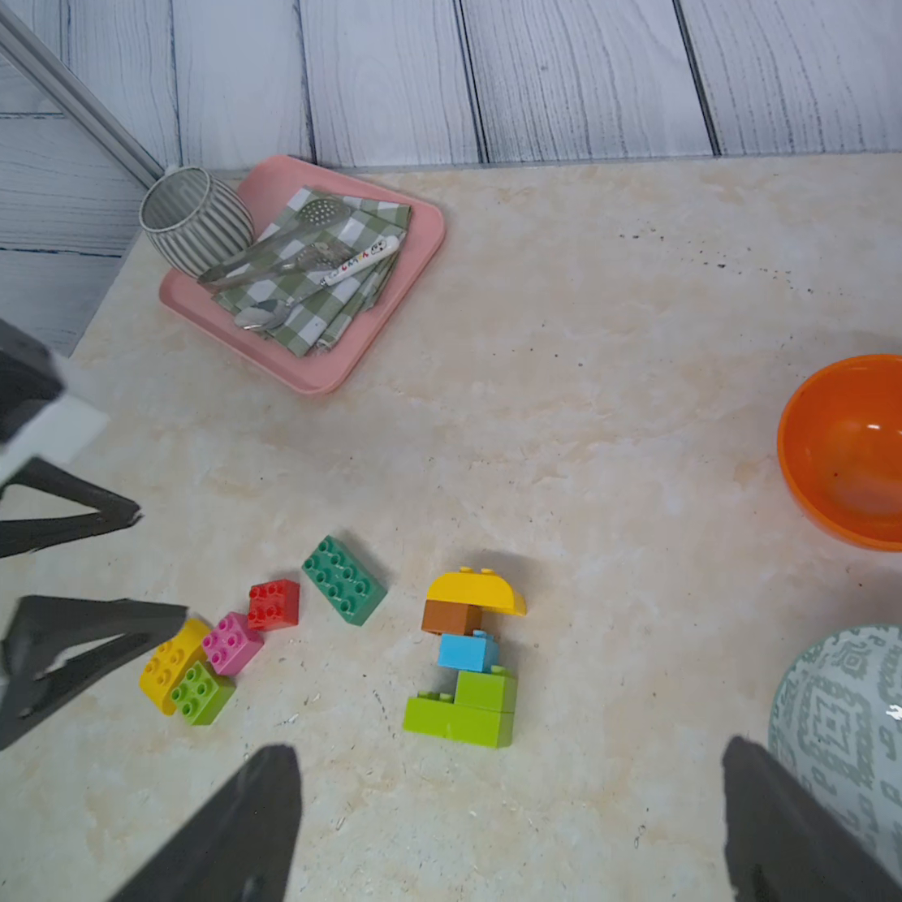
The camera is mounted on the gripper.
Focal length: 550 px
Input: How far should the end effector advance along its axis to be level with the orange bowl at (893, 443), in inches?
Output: around 9.2 inches
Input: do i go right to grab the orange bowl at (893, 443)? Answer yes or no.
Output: yes
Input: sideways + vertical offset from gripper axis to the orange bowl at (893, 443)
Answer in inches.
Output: 8.9 inches to the right and 2.3 inches down
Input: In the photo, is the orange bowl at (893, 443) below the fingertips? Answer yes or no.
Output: no
